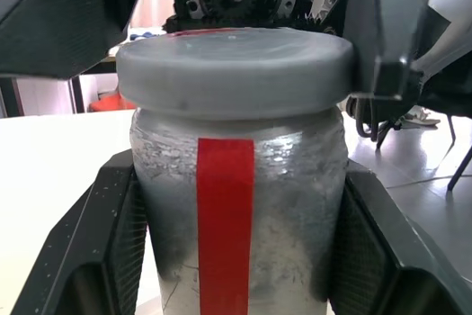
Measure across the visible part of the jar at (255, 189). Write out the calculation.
Actual size ~ 4.0 cm
Endpoints: (142, 189), (342, 189)
Size in pixels = 342 - 142 = 200 px
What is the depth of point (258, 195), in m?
0.062
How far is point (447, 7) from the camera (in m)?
0.266
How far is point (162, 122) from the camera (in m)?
0.066
